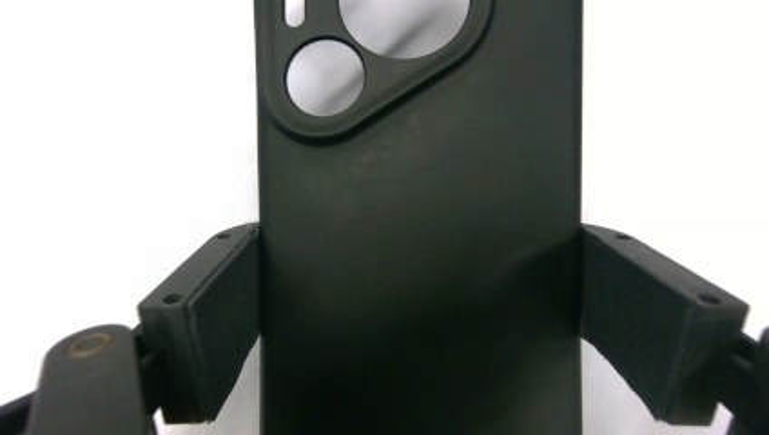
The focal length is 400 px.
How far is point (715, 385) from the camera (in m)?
0.060
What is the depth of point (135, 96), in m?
0.119
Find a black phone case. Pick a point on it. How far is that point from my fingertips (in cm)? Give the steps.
Where the fingertips would meet: pixel (418, 244), depth ≈ 11.4 cm
Black phone case: pixel (419, 185), depth ≈ 8.3 cm
Forward = object depth − fingertip depth = 8.3 − 11.4 = -3.1 cm
Right of the fingertips ≈ -0.2 cm
Down from the fingertips ≈ -1.4 cm
Total distance = √(forward² + right² + down²) = √((-3.1)² + (-0.2)² + (-1.4)²) = 3.4 cm
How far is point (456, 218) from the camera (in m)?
0.084
